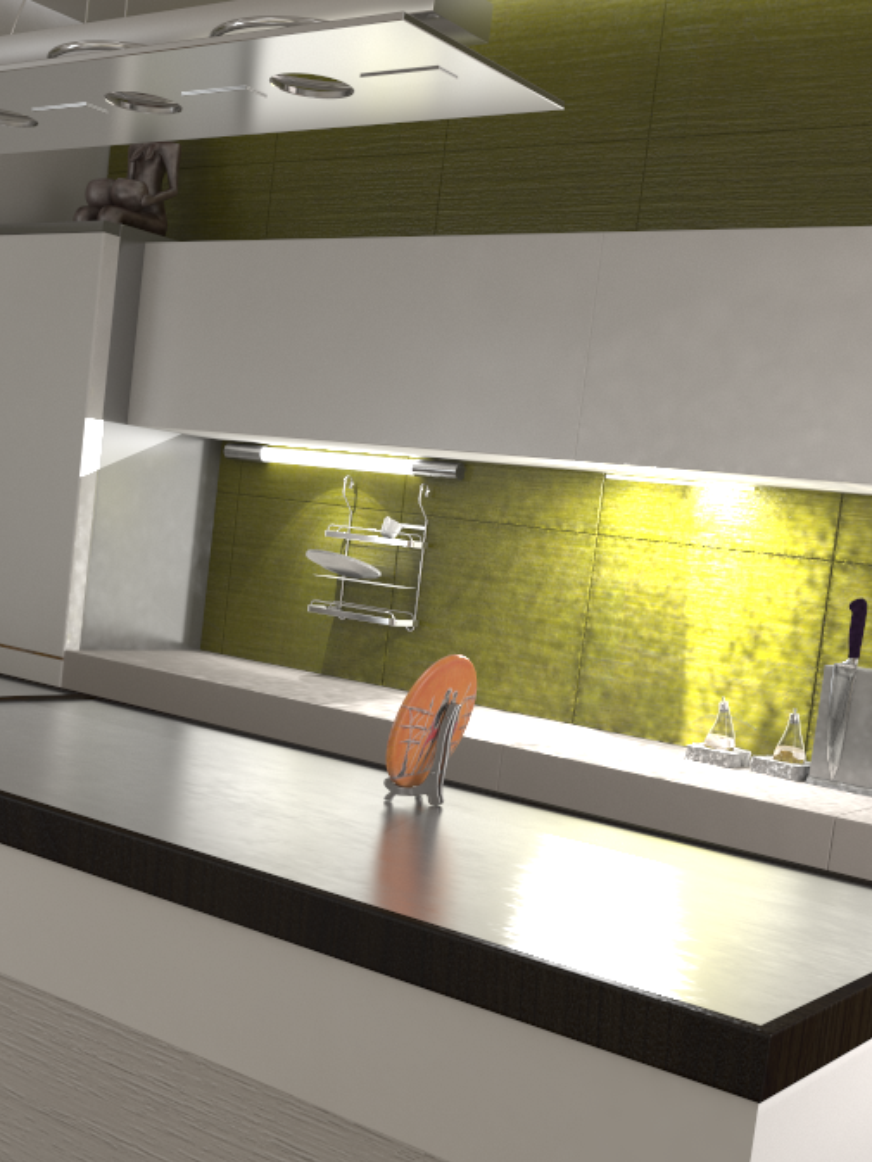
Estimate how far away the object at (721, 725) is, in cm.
297.9
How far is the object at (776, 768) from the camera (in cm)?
291.1
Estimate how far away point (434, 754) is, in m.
1.902
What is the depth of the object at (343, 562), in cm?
358.5
